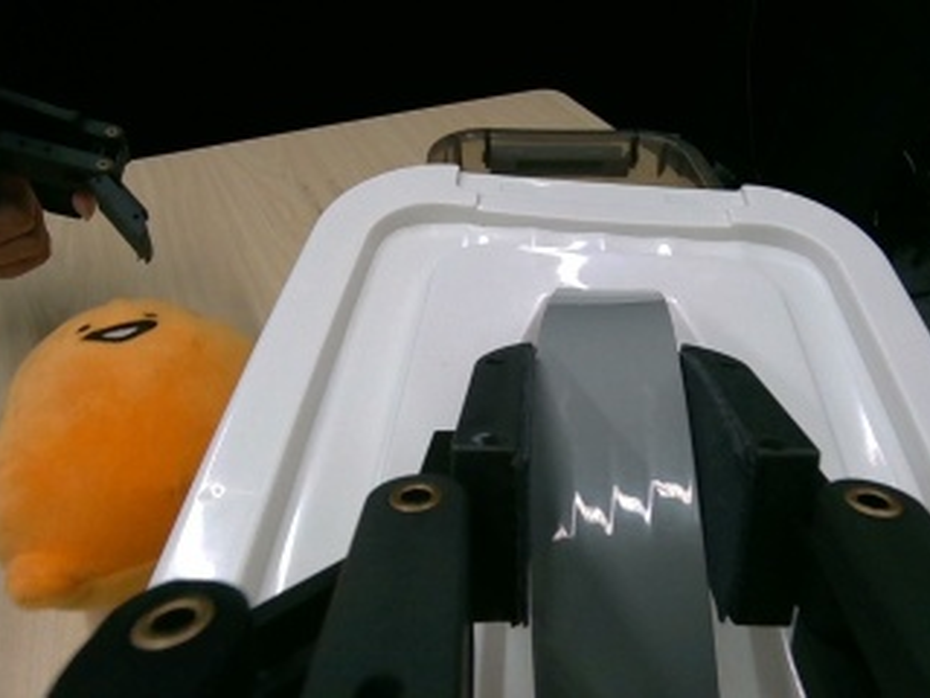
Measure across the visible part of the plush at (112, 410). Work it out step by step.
Real size ≈ 13.5 cm
Edges: (28, 606), (159, 301)
Size in the image = sqrt((159 - 28)^2 + (606 - 301)^2) = 332 px
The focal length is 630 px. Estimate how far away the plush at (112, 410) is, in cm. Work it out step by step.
Distance = focal length * real size / size in the image = 630 * 13.5 / 332 = 25.6 cm
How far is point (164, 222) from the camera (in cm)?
52.3
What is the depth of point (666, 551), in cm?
8.0
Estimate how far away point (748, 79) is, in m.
1.62
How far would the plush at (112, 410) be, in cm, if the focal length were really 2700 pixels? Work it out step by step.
Distance = focal length * real size / size in the image = 2700 * 13.5 / 332 = 109.8 cm
